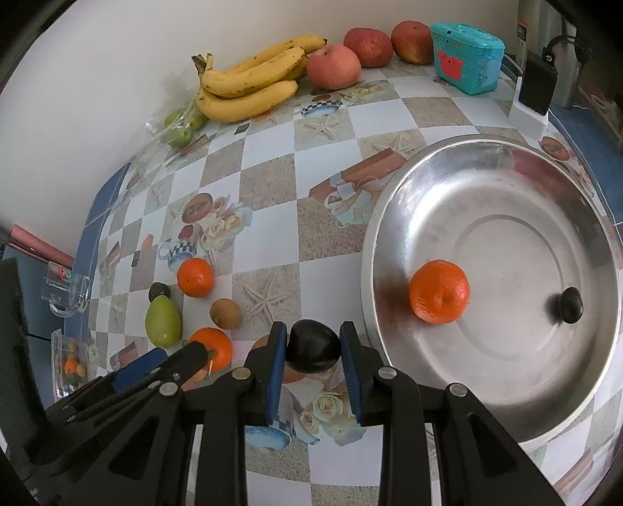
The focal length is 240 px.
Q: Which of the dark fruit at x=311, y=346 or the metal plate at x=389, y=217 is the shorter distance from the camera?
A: That's the dark fruit.
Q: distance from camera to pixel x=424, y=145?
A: It's roughly 190 millimetres from the lens.
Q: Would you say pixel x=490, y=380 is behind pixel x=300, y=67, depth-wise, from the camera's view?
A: Nope
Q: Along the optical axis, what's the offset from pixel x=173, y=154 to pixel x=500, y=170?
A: Around -203 millimetres, I think.
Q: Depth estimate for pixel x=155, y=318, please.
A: Maybe 191 millimetres.
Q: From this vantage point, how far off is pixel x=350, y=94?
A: I'd say 247 millimetres.
